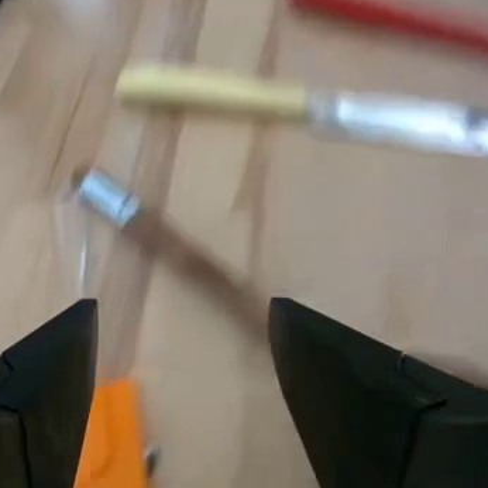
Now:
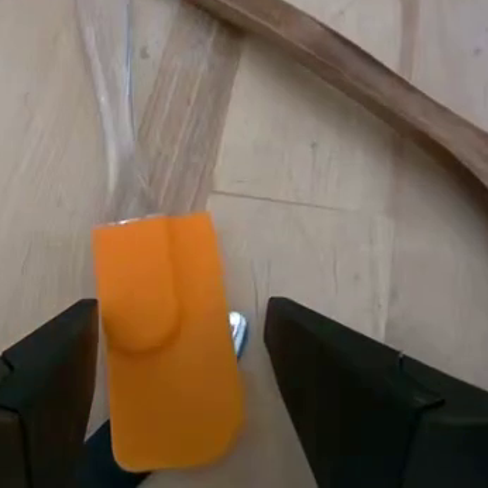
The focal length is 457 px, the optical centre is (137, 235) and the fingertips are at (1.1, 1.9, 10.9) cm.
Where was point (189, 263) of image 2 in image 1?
[118, 416]
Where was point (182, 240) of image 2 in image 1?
[113, 399]
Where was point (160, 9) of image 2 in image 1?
[105, 230]
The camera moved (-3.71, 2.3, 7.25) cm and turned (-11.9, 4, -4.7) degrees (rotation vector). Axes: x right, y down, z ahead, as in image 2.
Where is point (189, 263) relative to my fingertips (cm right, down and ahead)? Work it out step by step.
In image 1: (118, 416)
Lens distortion: small
Without the rotation = (118, 416) rotated by (11.9, -4, 4.7) degrees = (78, 311)
Parallax in x = 78 - 189 = -111 px
Pixels from centre = 78 - 137 = -59 px
Depth = (focal length * move right - pixels from centre * move ahead) / parallax = (457 * (-3.71) - (-59) * 7.25) / (-111) = (-1695.47 - (-427.75)) / (-111) = -1267.72 / (-111) = 11.4 cm
Right of the camera = (x - centre x) * depth / focal length = (189 - 137) * 11.4 / 457 = 1.3 cm
Down from the camera = (y - centre y) * depth / focal length = (263 - 235) * 11.4 / 457 = 0.7 cm
Offset = (right, down, depth) - fingertips = (1.3, 0.7, 11.4) - (1.1, 1.9, 10.9) = (0.2, -1.2, 0.5) cm
Between the fingers? maybe
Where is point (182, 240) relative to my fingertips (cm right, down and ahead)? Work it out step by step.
In image 1: (113, 399)
Lens distortion: small
Without the rotation = (113, 399) rotated by (11.9, -4, 4.7) degrees = (74, 295)
Parallax in x = 74 - 182 = -108 px
Pixels from centre = 74 - 137 = -63 px
Depth = (focal length * move right - pixels from centre * move ahead) / parallax = (457 * (-3.71) - (-63) * 7.25) / (-108) = (-1695.47 - (-456.75)) / (-108) = -1238.72 / (-108) = 11.5 cm
Right of the camera = (x - centre x) * depth / focal length = (182 - 137) * 11.5 / 457 = 1.1 cm
Down from the camera = (y - centre y) * depth / focal length = (240 - 235) * 11.5 / 457 = 0.1 cm
Offset = (right, down, depth) - fingertips = (1.1, 0.1, 11.5) - (1.1, 1.9, 10.9) = (0.0, -1.8, 0.6) cm
Between the fingers? maybe
